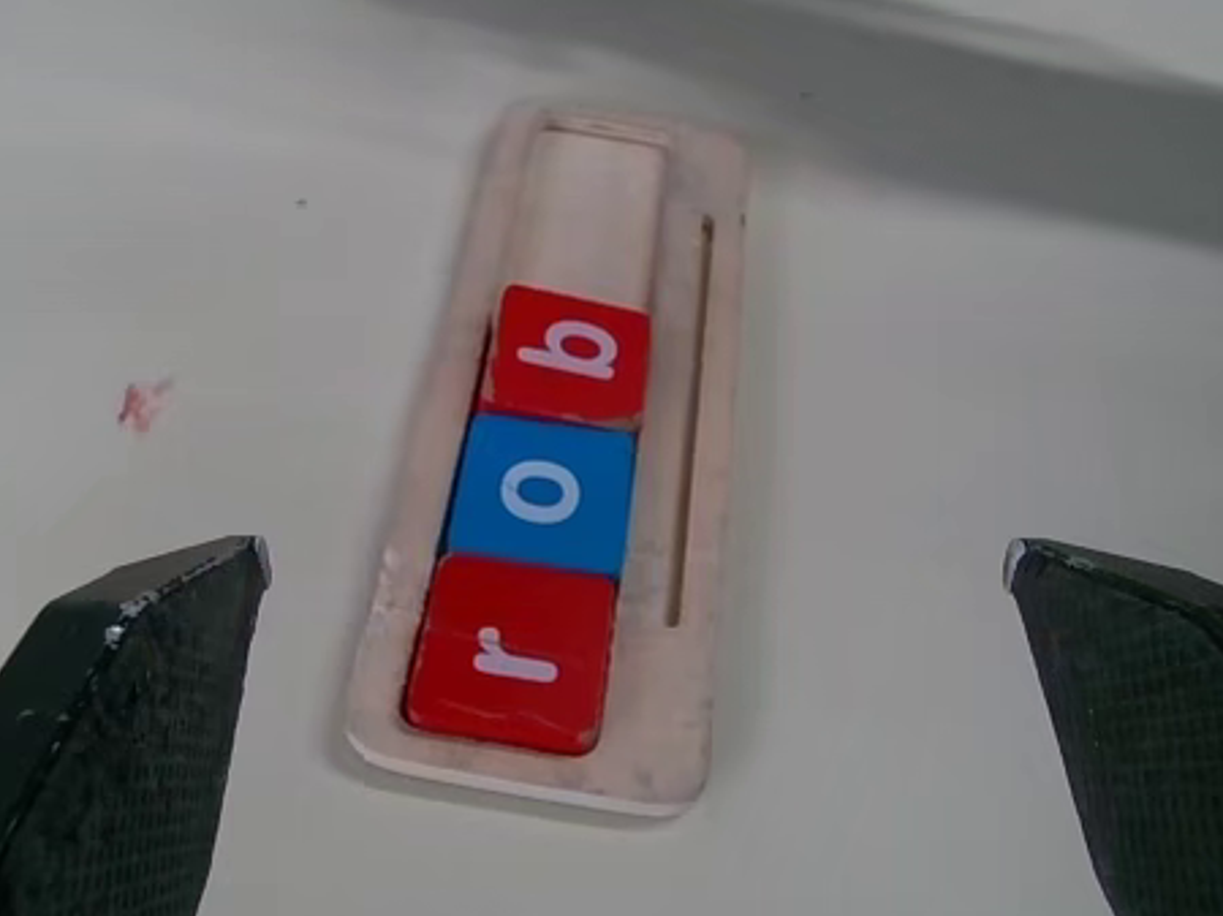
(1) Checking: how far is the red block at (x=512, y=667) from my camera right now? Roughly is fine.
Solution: approximately 18 cm
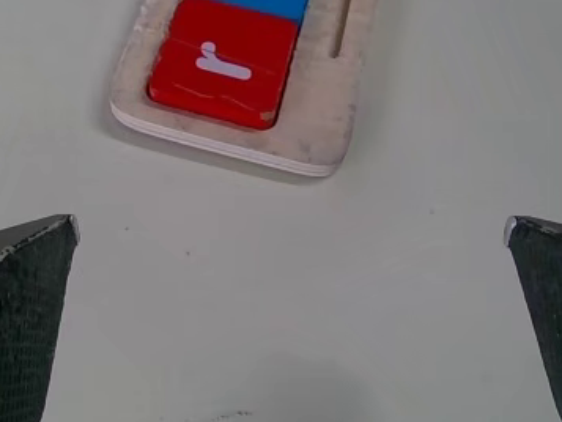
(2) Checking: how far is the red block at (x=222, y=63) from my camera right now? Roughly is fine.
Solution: approximately 15 cm
